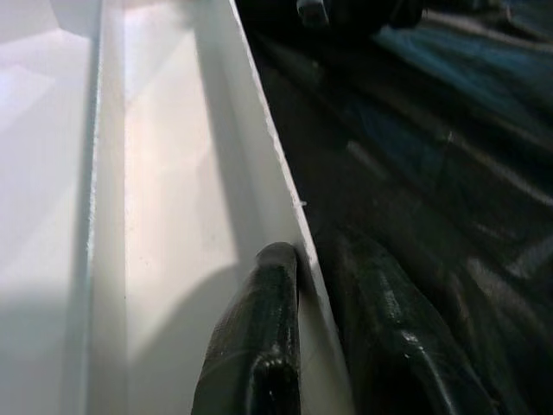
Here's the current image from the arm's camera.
* **depth at the spot at pixel 164,321:** 11 cm.
* **depth of the spot at pixel 82,402:** 7 cm.
* **camera range to the spot at pixel 128,113:** 16 cm.
